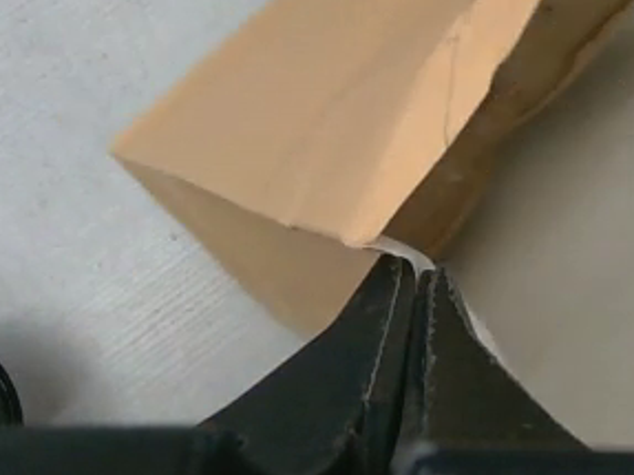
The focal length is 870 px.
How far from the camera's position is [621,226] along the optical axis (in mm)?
284

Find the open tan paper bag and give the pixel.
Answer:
(343, 82)

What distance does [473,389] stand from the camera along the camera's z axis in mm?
89

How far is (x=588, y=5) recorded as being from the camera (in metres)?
0.317

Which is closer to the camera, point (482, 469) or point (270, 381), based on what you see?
point (482, 469)

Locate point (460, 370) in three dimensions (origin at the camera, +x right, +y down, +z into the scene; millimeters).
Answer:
(16, 14, 95)

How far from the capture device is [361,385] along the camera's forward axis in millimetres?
92

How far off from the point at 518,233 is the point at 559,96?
0.059 meters

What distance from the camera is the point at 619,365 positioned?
25.8 centimetres

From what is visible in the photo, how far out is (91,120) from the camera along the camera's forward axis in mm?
448

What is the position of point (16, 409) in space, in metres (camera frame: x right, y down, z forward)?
(-0.113, 0.065, 0.355)

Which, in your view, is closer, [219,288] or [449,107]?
[449,107]

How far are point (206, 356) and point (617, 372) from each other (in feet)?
0.749

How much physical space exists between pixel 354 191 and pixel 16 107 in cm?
34.9

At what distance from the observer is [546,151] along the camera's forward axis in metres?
0.322

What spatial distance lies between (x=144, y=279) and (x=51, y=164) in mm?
73

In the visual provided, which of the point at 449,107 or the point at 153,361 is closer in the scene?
the point at 449,107

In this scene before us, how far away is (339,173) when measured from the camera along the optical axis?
151 millimetres
